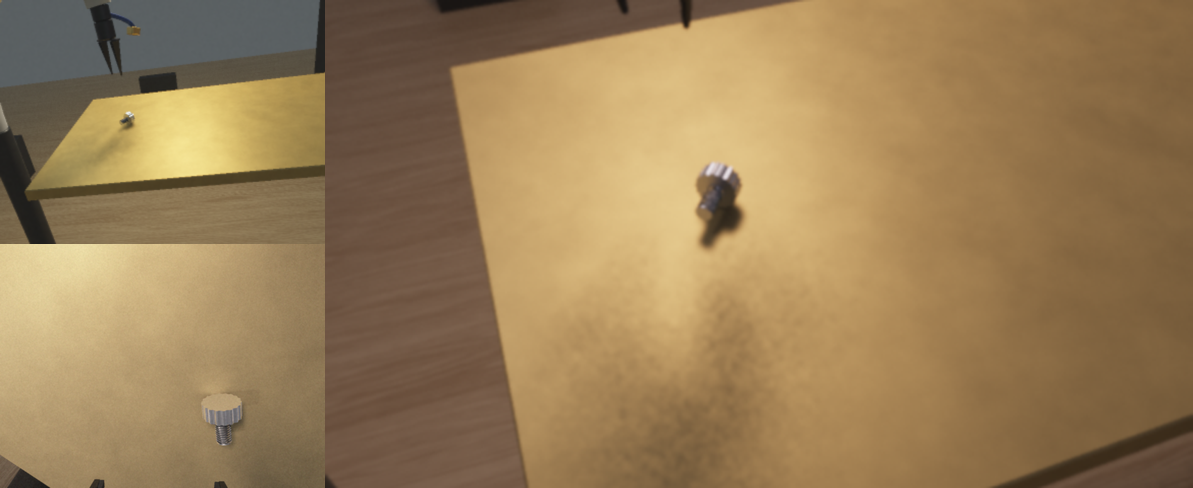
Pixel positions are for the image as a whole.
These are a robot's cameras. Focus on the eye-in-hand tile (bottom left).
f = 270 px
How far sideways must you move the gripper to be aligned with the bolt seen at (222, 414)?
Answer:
Something like 5.5 cm right.
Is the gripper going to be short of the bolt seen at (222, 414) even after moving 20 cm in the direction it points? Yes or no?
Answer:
No
